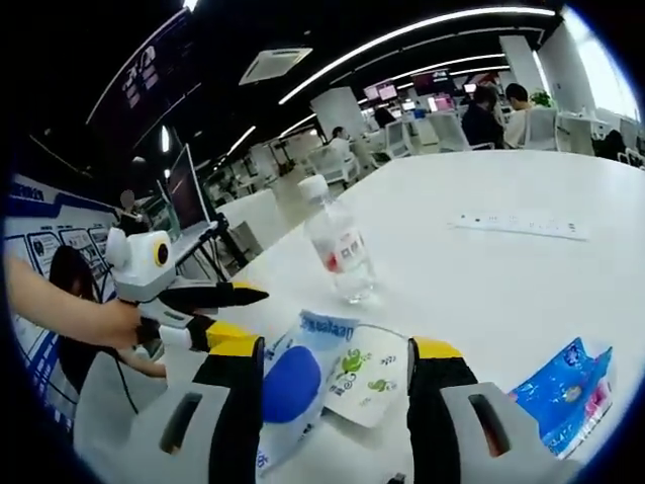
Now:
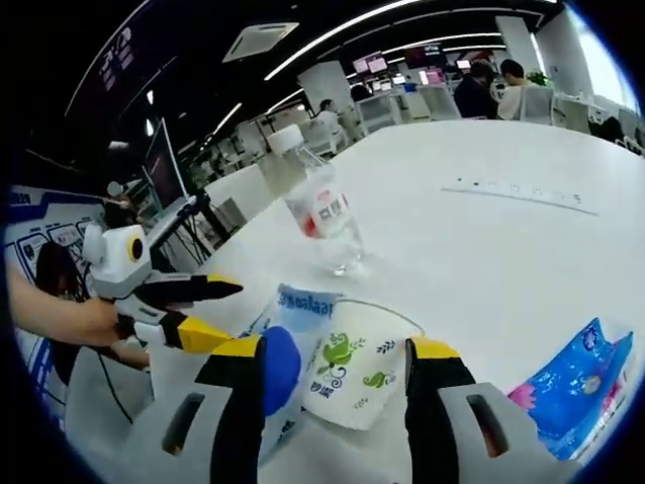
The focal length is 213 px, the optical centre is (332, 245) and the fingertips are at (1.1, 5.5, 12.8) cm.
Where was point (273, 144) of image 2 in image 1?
[302, 189]
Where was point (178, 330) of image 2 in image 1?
[206, 334]
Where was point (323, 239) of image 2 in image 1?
[341, 273]
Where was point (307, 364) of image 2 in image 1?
[327, 377]
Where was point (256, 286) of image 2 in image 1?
[278, 309]
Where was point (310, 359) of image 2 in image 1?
[330, 373]
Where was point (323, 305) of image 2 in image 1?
[341, 328]
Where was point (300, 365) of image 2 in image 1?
[320, 378]
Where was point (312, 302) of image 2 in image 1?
[332, 326]
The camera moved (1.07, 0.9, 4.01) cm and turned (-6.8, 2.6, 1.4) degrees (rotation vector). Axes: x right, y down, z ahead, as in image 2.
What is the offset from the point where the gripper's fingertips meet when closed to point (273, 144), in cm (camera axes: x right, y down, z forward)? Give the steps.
Match in image 1: (302, 189)
Lens distortion: too large to triangulate
Depth: about 17.5 cm
Right of the camera: about -5.5 cm
Down from the camera: about -9.3 cm
From the fingertips = (right, down, depth) - fingertips = (-5.5, -9.3, 17.5) - (1.1, 5.5, 12.8) = (-6.6, -14.8, 4.7) cm
Between the fingers? no
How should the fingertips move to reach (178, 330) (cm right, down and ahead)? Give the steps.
Match in image 1: (206, 334)
Lens distortion: too large to triangulate
Depth: about 13.4 cm
Right of the camera: about -13.0 cm
Down from the camera: about 7.1 cm
From the fingertips = (right, down, depth) - fingertips = (-13.0, 7.1, 13.4) - (1.1, 5.5, 12.8) = (-14.1, 1.6, 0.6) cm
Between the fingers? no
